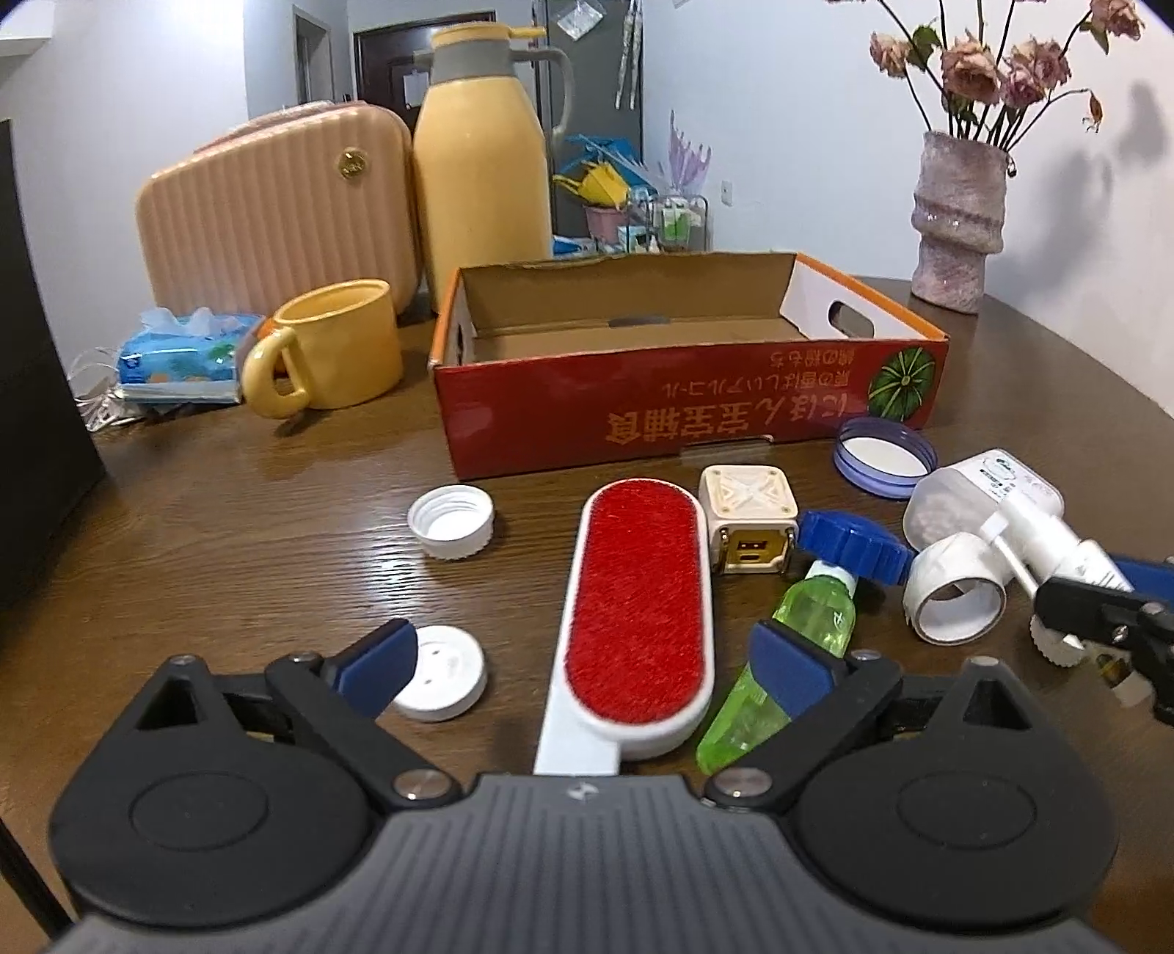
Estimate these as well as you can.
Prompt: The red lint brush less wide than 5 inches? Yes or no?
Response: Yes.

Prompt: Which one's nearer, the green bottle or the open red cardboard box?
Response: Comparing the green bottle and the open red cardboard box, the smaller distance from the camera belongs to the green bottle.

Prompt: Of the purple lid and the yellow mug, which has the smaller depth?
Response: Of the purple lid and the yellow mug, the shallower in depth is the purple lid.

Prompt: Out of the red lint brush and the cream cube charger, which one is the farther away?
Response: From the camera's viewpoint, the farther of the red lint brush and the cream cube charger is the cream cube charger.

